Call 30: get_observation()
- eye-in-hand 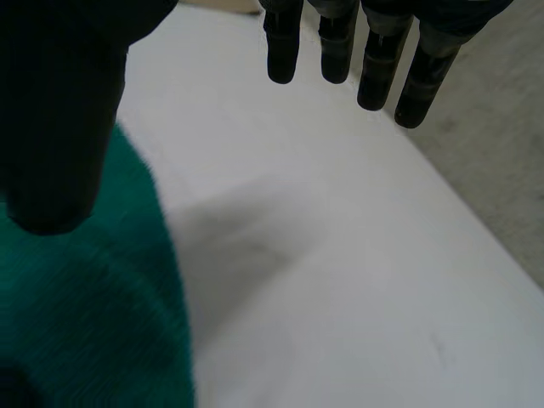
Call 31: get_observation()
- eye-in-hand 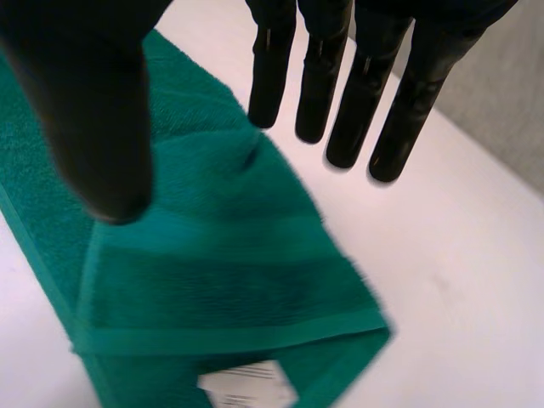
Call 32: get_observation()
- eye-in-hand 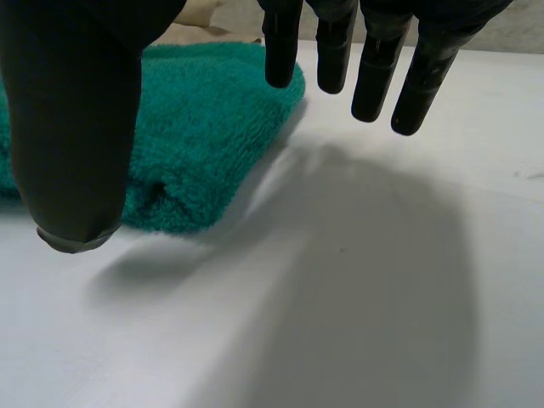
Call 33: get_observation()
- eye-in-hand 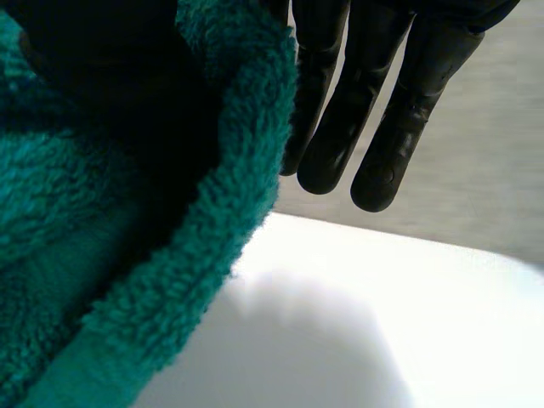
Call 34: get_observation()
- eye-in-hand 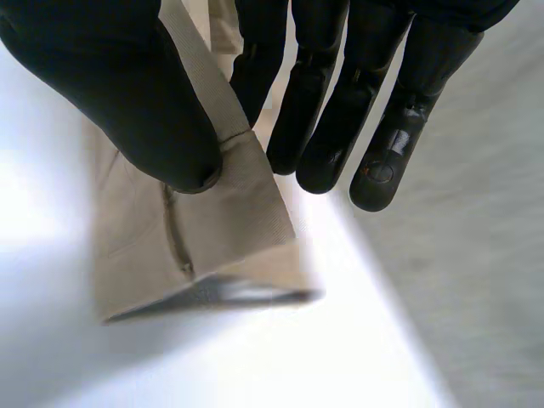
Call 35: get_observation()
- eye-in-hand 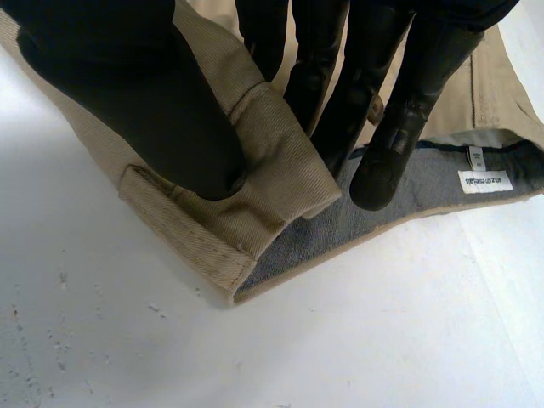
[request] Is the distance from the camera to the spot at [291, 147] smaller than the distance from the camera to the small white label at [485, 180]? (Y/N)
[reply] Y
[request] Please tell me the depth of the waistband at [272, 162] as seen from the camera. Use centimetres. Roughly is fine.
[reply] 11 cm
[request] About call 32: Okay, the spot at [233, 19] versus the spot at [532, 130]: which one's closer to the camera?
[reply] the spot at [532, 130]
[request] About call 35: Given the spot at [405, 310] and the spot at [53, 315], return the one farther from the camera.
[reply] the spot at [405, 310]
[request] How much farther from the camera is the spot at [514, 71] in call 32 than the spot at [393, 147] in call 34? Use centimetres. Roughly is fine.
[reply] 28 cm
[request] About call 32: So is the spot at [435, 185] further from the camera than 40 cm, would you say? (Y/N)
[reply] N
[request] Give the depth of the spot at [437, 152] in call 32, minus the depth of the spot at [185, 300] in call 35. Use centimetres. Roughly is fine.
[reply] 7 cm
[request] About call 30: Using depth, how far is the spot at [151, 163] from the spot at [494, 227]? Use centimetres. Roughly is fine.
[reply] 64 cm
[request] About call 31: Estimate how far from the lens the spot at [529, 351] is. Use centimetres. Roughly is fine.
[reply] 32 cm
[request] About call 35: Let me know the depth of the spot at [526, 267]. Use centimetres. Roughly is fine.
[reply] 25 cm
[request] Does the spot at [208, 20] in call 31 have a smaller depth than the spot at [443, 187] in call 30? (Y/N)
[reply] Y
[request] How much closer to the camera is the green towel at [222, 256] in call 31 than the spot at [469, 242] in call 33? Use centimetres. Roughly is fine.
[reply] 24 cm
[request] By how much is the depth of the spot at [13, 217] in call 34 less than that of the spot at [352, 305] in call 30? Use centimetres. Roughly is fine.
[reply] 12 cm
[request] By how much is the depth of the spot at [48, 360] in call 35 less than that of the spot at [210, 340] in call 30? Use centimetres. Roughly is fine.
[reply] 13 cm
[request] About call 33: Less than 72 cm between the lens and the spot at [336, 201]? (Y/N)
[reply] Y
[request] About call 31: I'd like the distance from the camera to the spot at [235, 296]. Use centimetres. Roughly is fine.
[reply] 23 cm
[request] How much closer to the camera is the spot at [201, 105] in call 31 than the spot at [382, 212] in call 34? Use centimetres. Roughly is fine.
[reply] 28 cm
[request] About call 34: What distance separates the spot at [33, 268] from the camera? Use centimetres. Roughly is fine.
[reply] 19 cm
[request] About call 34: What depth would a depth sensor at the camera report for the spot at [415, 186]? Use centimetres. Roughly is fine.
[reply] 59 cm
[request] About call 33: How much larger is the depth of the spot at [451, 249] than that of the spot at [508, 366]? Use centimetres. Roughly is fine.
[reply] 23 cm
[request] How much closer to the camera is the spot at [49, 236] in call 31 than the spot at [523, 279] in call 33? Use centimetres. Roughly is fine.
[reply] 16 cm
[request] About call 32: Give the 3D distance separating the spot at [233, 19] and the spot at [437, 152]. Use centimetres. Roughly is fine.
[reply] 72 cm
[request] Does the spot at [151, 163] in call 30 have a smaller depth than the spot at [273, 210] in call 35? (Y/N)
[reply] N
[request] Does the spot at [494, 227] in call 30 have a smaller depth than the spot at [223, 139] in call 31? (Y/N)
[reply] N
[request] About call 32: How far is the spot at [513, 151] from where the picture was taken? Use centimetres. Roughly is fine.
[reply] 20 cm
